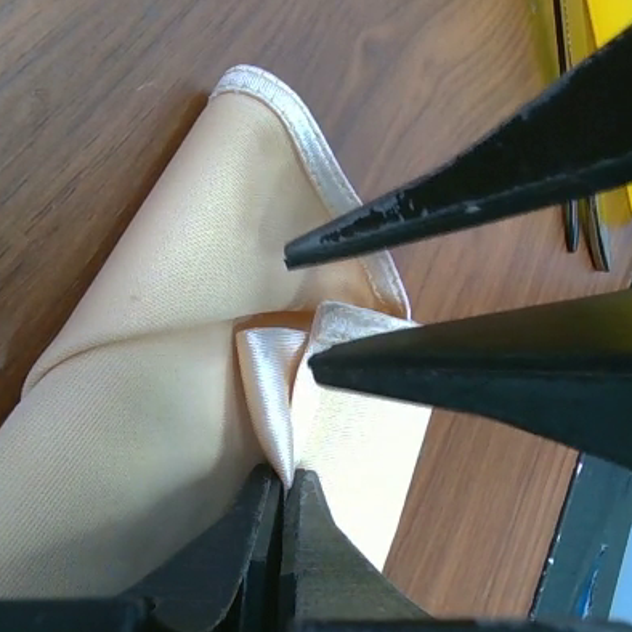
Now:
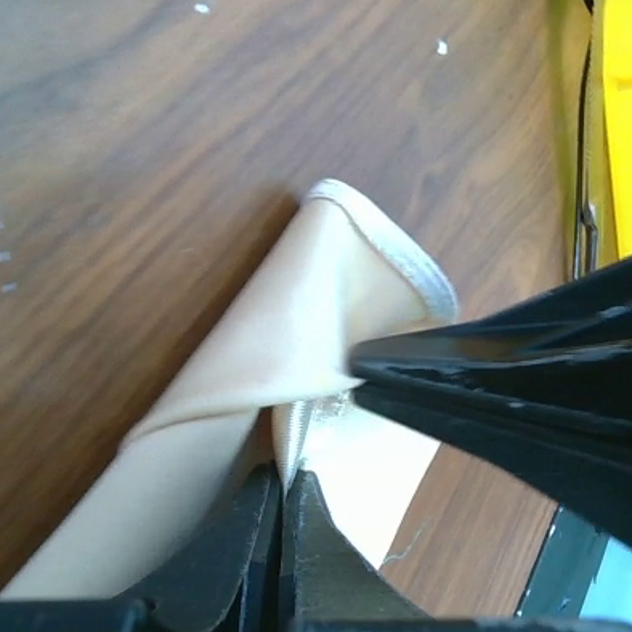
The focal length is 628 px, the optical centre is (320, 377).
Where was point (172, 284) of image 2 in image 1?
[24, 134]
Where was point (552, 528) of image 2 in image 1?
[579, 466]
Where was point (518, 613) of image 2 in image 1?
[550, 560]
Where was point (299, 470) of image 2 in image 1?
moved
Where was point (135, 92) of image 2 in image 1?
out of view
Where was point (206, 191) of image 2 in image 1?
[58, 20]
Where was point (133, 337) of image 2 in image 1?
out of view
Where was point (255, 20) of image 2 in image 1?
out of view
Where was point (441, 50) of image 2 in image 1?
out of view
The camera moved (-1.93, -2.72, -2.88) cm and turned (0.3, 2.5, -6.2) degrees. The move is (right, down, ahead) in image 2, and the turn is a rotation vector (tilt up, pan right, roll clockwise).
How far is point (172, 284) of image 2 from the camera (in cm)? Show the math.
Same point in image 1: (24, 134)
Lens distortion: small
Without the rotation = (24, 134) rotated by (-0.3, -2.5, 6.2) degrees = (19, 100)
Parallax in y = 100 - 284 = -184 px
Pixels from centre = 100 - 377 = -277 px
Depth = (focal length · move down - pixels from centre · move ahead) / parallax = (628 · (-2.72) - (-277) · (-2.88)) / (-184) = (-1708.16 - 797.76) / (-184) = -2505.92 / (-184) = 13.6 cm
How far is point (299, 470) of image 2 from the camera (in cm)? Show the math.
Same point in image 1: it moved, so can't triangulate
Depth ≈ 13.8 cm
